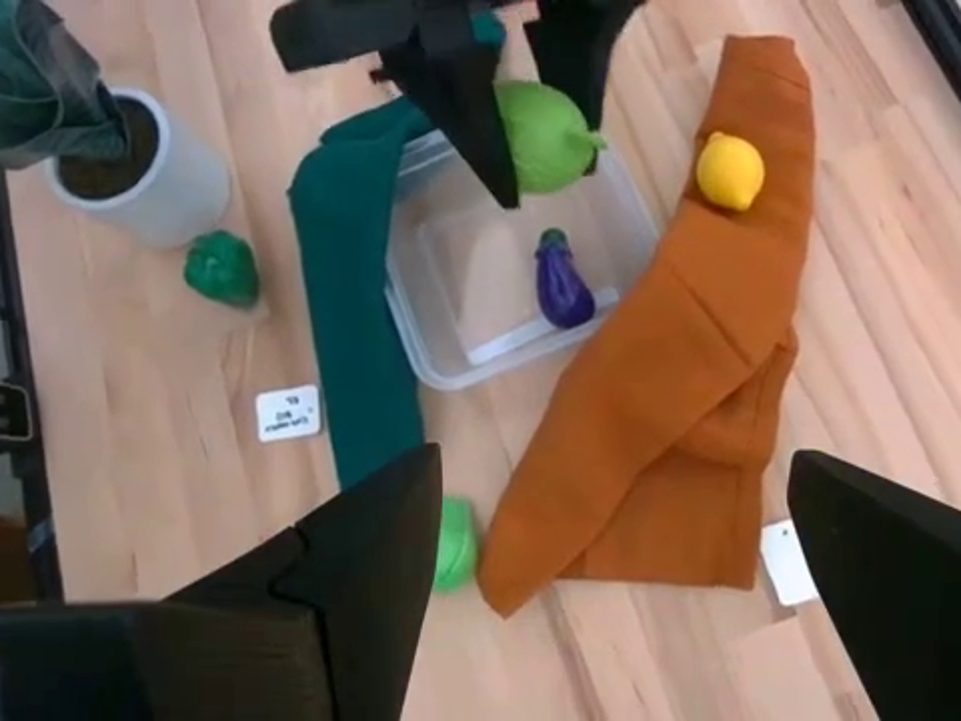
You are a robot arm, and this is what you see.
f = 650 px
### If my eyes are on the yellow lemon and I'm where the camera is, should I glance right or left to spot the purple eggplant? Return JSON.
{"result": "left"}

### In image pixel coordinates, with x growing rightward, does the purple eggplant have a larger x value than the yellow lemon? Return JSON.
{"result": "no"}

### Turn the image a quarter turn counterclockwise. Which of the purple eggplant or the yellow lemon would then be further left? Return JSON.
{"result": "the yellow lemon"}

